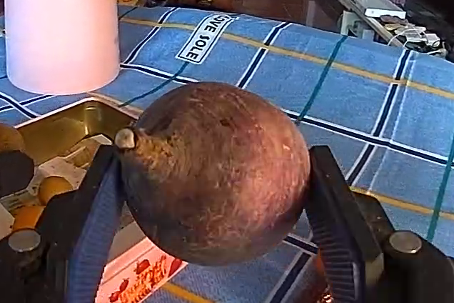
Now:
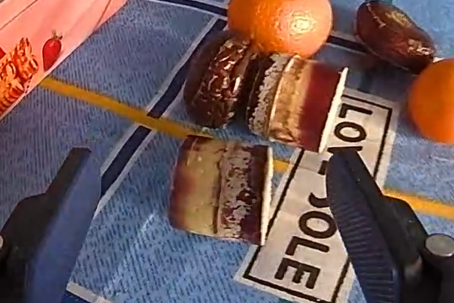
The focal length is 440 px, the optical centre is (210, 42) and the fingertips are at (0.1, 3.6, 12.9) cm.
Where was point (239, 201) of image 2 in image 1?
out of view
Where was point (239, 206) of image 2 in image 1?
out of view
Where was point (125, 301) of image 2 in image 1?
out of view
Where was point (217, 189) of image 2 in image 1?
out of view
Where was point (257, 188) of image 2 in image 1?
out of view
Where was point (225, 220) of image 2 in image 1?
out of view
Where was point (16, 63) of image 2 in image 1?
[153, 272]
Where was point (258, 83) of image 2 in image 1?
out of view
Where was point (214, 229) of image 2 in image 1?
out of view
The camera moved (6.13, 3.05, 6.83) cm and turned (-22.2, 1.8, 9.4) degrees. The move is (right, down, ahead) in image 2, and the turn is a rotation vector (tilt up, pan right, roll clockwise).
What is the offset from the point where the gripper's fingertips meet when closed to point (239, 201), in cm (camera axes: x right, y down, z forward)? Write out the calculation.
Same point in image 1: out of view, so can't triangulate
Depth ≈ 12.0 cm
Right of the camera ≈ 0.8 cm
Down from the camera ≈ 4.5 cm
From the fingertips = (right, down, depth) - fingertips = (0.8, 4.5, 12.0) - (0.1, 3.6, 12.9) = (0.7, 0.9, -0.9) cm
Would the fingertips close on that exact spot? yes
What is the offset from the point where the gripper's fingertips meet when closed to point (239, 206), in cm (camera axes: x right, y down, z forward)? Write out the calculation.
Same point in image 1: out of view, so can't triangulate
Depth ≈ 12.0 cm
Right of the camera ≈ 0.8 cm
Down from the camera ≈ 4.7 cm
From the fingertips = (right, down, depth) - fingertips = (0.8, 4.7, 12.0) - (0.1, 3.6, 12.9) = (0.7, 1.1, -0.9) cm
Would the fingertips close on that exact spot? yes
